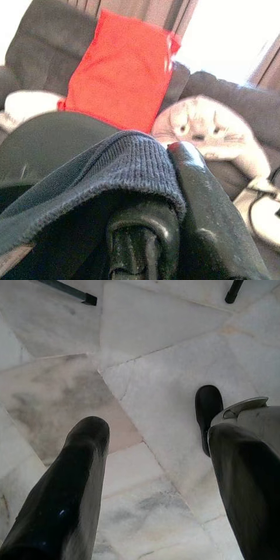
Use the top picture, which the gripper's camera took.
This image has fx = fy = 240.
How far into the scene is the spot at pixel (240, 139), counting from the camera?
890mm

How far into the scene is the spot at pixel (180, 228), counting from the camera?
60mm

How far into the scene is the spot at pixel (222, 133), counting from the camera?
875mm

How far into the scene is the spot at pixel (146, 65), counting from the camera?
959mm

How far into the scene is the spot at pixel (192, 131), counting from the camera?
888mm

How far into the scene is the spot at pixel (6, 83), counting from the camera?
981mm

